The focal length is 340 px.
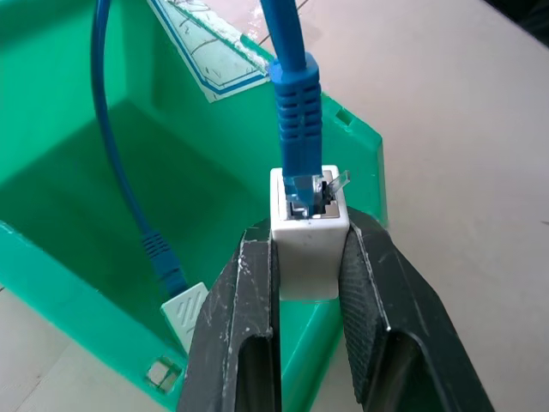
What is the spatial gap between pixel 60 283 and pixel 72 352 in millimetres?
66

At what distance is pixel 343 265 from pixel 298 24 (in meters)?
0.06

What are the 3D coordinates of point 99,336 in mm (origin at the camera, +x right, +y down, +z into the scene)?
(-49, 37, 94)

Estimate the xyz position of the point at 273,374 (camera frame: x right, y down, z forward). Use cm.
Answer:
(0.0, 3.1, 6.1)

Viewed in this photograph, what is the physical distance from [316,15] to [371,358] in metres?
0.32

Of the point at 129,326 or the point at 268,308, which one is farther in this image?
the point at 129,326

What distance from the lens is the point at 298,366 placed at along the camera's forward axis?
4.65 inches

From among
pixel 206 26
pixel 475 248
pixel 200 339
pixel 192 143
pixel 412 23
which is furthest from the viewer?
pixel 412 23

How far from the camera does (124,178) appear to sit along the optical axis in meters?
0.17

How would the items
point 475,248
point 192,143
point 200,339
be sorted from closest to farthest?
1. point 200,339
2. point 192,143
3. point 475,248

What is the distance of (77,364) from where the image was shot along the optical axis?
0.14 meters

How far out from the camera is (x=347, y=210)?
0.291 feet

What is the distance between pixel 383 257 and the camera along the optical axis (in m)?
0.07

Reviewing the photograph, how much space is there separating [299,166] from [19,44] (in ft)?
0.41

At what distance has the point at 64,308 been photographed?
0.309ft

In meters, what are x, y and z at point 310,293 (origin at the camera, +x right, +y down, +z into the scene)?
(0.009, 0.023, 0.090)

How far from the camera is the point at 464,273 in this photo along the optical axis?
0.23 meters

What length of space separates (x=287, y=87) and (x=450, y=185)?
23.5 centimetres

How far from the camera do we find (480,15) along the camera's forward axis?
0.40 m

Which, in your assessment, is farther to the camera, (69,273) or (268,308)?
(69,273)

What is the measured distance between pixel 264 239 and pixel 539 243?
28.1 cm

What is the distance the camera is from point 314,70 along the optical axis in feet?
0.23

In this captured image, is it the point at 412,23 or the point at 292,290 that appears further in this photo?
the point at 412,23
